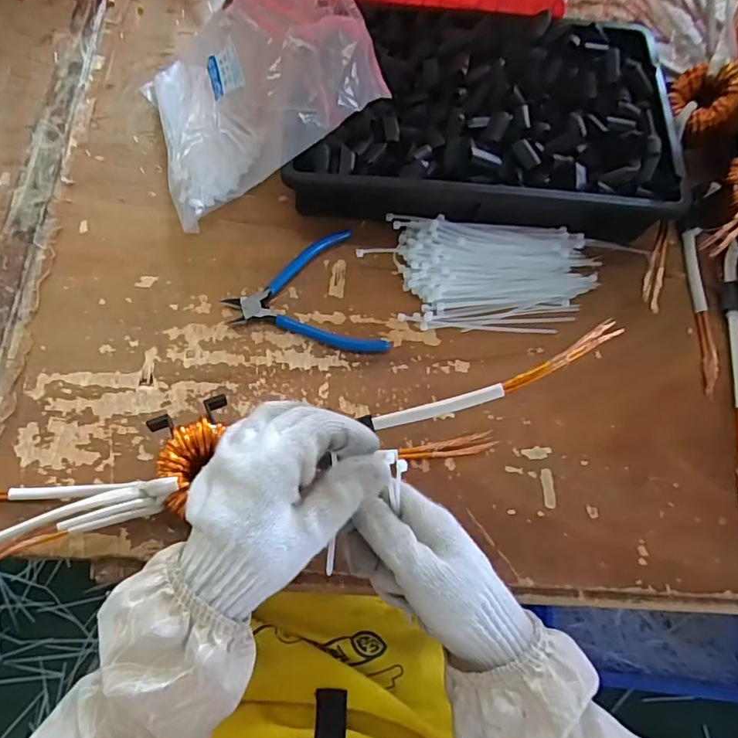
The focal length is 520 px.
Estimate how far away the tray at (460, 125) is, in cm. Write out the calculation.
Edges: (280, 170), (685, 206)
Real size parallel to the image plane: about 40.8 cm
Size in pixels = sqrt((685 - 280)^2 + (206 - 170)^2) = 407 px
Distance = focal length * real size / size in pixels = 520 * 40.8 / 407 = 52.1 cm
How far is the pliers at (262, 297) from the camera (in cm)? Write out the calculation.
Edges: (222, 301), (391, 347)
Real size parallel to the image plane: about 15.9 cm
Size in pixels = sqrt((391 - 222)^2 + (347 - 301)^2) = 175 px
Distance = focal length * real size / size in pixels = 520 * 15.9 / 175 = 47.2 cm
